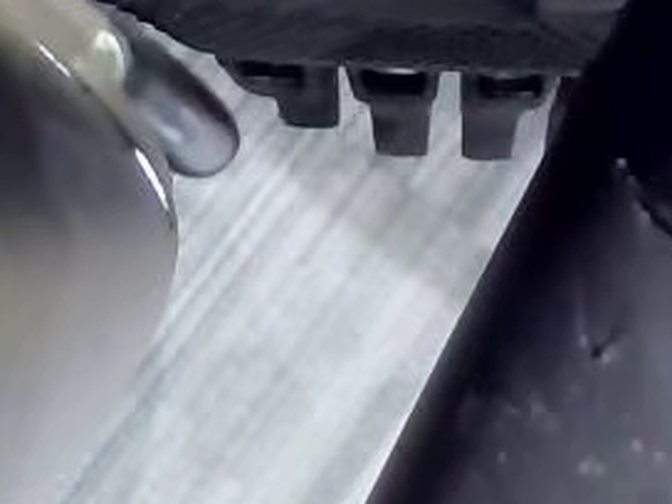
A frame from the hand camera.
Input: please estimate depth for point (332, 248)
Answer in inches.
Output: 25.8 in or so.
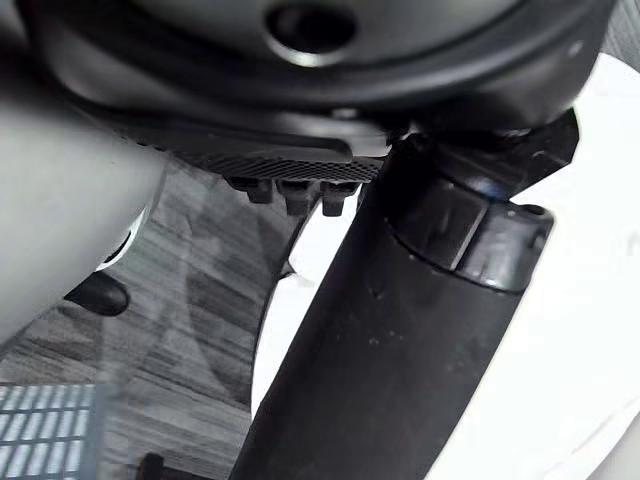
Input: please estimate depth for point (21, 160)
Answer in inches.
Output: 4.7 in or so.
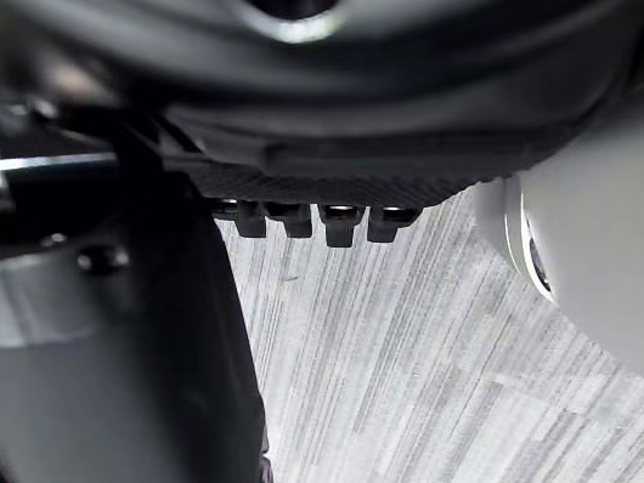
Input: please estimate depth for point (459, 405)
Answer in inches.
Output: 30.0 in or so.
